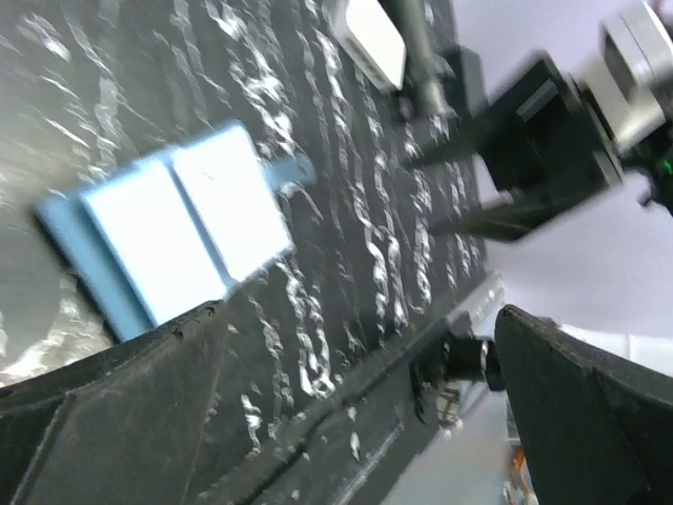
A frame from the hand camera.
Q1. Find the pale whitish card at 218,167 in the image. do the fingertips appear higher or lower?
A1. Lower

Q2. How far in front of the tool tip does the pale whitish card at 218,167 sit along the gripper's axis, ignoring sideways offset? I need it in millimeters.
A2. 154 millimetres

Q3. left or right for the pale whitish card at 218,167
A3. Left

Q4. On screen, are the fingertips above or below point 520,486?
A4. Above

